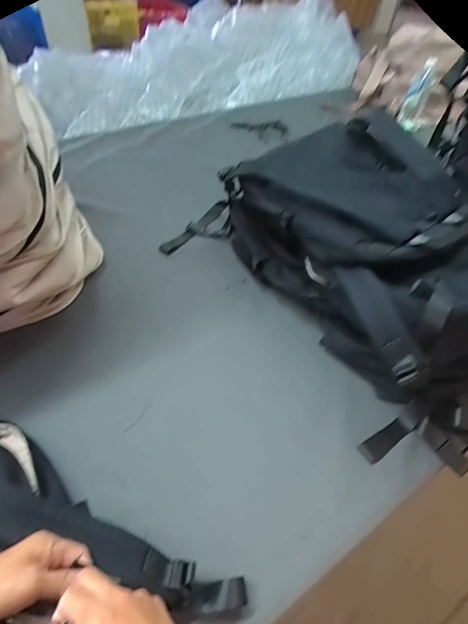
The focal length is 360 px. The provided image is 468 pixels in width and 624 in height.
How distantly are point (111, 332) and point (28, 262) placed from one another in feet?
0.60

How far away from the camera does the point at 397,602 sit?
1.05 m

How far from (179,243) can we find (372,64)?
1306 mm

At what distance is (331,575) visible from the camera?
3.493 ft

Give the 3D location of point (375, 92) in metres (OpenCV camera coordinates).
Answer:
(0.559, -0.870, 1.437)

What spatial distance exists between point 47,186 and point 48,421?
34.9cm

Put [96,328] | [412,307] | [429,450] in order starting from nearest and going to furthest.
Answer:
1. [412,307]
2. [429,450]
3. [96,328]

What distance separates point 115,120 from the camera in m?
1.47

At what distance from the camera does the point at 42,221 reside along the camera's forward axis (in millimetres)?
498

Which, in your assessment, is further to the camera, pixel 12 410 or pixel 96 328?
pixel 96 328

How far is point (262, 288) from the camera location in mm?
734

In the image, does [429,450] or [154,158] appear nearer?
[429,450]

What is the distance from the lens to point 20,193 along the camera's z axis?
1.649 feet

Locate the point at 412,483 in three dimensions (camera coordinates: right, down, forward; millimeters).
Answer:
(246, 237, 501)

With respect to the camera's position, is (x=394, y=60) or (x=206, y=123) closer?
(x=206, y=123)

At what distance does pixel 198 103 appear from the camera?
1.67 metres

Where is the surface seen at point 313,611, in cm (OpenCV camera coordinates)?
(22.6, 84.9, 102.7)

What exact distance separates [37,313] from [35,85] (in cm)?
137.3

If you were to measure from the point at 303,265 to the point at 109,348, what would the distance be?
380 millimetres

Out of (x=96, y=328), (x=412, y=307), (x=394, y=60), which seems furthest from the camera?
(x=394, y=60)

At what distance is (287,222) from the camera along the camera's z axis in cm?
59.4

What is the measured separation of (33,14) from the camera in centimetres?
148.5

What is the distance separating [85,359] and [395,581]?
3.643 ft
